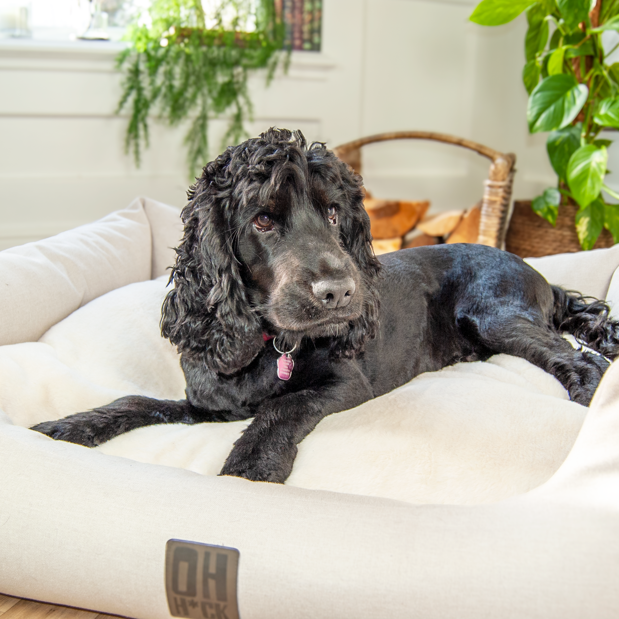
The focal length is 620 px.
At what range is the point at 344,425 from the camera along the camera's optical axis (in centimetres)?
163

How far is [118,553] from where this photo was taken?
3.96 feet

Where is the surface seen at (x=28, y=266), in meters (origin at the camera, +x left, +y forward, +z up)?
(1.00, 2.19, 0.15)

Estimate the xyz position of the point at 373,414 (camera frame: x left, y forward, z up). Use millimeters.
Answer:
(-174, 1682, -285)

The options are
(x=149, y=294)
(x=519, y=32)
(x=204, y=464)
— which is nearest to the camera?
(x=204, y=464)

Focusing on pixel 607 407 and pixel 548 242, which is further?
pixel 548 242

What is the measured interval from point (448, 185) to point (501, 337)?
373 centimetres

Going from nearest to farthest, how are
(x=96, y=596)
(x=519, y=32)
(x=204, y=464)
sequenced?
(x=96, y=596) < (x=204, y=464) < (x=519, y=32)

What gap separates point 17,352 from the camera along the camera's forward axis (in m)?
1.95

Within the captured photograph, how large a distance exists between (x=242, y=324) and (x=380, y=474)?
1.71ft

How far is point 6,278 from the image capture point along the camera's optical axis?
2.07 m

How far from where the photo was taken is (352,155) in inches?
182

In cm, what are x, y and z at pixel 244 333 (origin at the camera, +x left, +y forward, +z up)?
(17, 164, -6)

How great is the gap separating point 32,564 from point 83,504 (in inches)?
6.1

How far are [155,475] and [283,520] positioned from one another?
311 millimetres

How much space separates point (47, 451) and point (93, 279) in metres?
1.23

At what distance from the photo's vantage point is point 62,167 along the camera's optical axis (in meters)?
4.47

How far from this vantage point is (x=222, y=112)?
180 inches

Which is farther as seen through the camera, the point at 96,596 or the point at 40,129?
the point at 40,129

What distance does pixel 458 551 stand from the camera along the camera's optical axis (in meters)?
1.10

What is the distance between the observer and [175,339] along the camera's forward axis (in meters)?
1.77

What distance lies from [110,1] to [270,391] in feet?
12.9

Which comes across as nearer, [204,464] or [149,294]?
[204,464]
